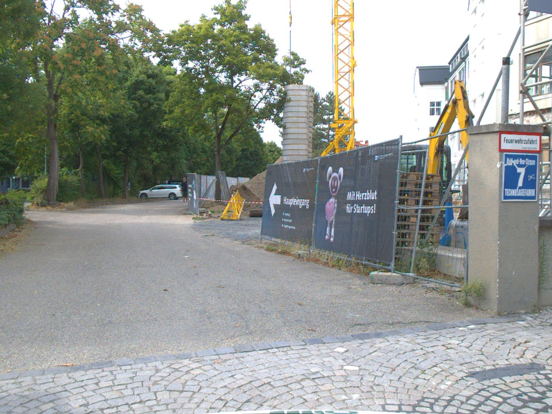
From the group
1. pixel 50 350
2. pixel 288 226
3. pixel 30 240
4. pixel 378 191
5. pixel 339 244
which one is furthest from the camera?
pixel 30 240

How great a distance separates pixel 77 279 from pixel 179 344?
4063 mm

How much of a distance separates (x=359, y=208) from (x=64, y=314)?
4.97 metres

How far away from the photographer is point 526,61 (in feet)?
24.5

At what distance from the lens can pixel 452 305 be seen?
6687 millimetres

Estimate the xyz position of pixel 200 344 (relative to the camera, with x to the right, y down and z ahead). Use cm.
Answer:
(-70, 122, 521)

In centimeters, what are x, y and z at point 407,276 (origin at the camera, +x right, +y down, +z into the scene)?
(187, 94, 786)

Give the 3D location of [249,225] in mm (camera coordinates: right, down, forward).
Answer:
(-1042, 683, 21684)

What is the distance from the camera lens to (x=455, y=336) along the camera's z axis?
5449mm

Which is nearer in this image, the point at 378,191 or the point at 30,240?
the point at 378,191

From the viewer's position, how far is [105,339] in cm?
540

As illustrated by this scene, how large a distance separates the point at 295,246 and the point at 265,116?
21.2m

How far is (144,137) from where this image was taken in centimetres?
4199

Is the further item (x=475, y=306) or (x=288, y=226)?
(x=288, y=226)

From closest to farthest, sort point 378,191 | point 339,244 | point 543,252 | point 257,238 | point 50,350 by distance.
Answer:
point 50,350
point 543,252
point 378,191
point 339,244
point 257,238

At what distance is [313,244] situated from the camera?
10944mm

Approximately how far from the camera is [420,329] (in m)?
5.68

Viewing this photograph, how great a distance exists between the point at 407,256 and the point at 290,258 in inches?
112

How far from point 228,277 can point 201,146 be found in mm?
60861

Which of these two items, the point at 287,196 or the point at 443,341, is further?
the point at 287,196

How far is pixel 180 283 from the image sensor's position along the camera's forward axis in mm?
8437

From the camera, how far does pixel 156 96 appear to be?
4162 centimetres

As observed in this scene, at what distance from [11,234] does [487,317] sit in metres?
13.9
